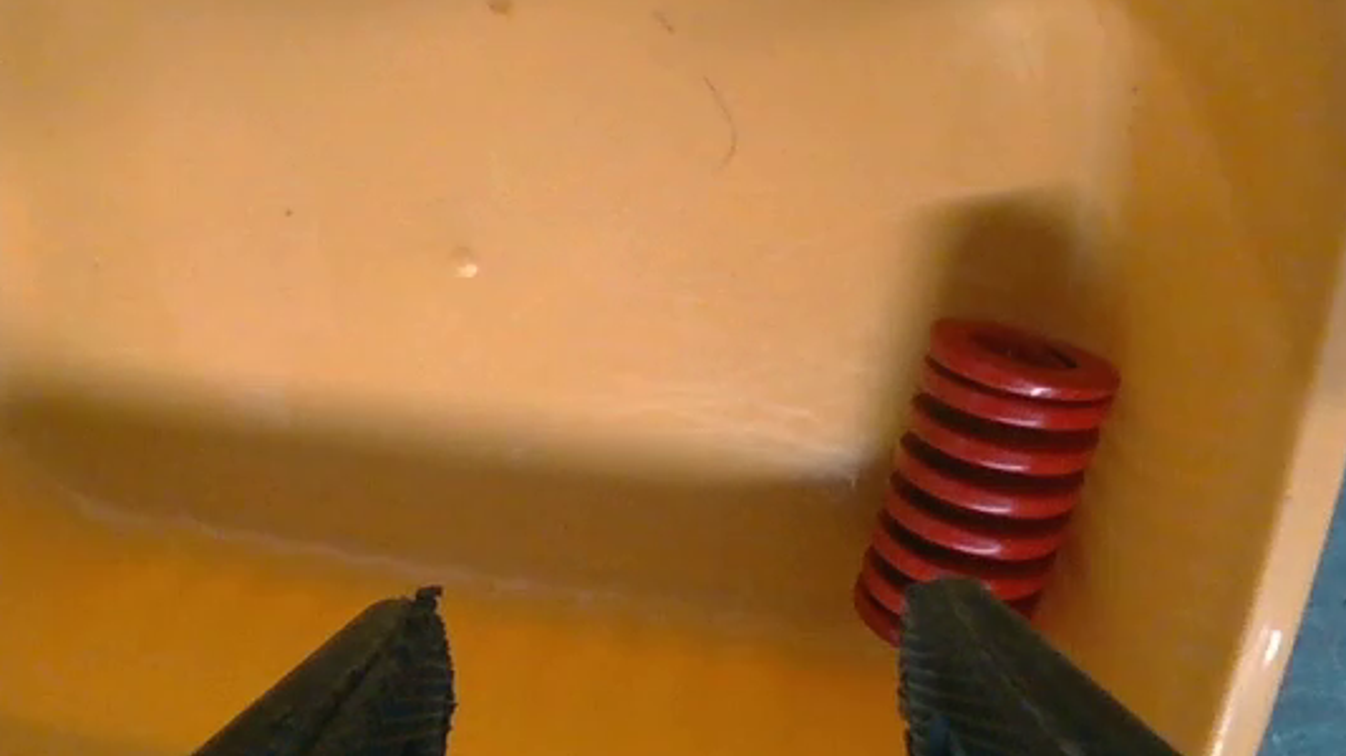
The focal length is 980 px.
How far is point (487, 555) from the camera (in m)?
0.201
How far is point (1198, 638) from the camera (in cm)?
13.4
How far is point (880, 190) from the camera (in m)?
0.169
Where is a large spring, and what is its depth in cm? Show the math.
Pixel: (1009, 409)
Edges: (894, 466), (1070, 519)
Span in pixels = √((1070 − 894)² + (519 − 466)²) = 184 px
Real span ≈ 3.0 cm
Depth = focal length × real span ÷ span in pixels = 980 × 3.0 ÷ 184 = 16.0 cm
